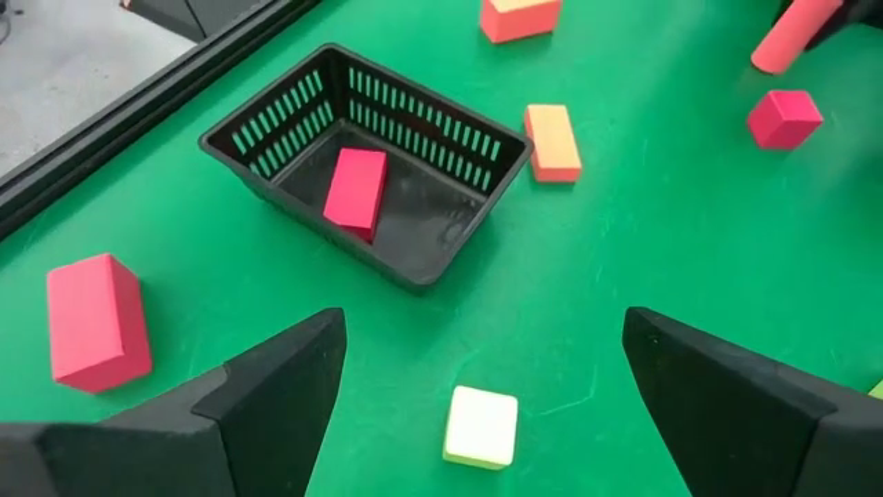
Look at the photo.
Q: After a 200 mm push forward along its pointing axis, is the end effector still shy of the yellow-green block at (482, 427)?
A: Nope.
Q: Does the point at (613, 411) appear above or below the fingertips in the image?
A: Below.
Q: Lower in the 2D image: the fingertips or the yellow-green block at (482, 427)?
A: The yellow-green block at (482, 427).
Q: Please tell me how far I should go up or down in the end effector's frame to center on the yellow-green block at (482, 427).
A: 88 mm down.
